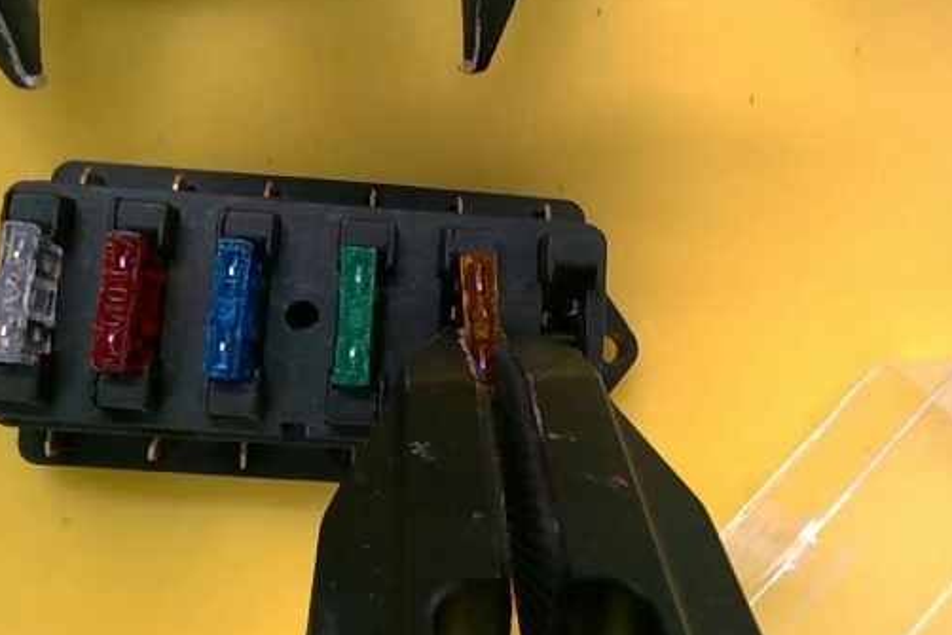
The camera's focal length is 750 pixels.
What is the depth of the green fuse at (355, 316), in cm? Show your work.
Actual span ~ 1.9 cm
Opposite edges: (350, 388), (360, 246)
Apparent span = sqrt((360 - 350)**2 + (388 - 246)**2) = 142 px
Depth = focal length * actual span / apparent span = 750 * 1.9 / 142 = 10.0 cm
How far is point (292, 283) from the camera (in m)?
0.106
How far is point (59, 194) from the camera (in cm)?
10.4
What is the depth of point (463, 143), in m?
0.135
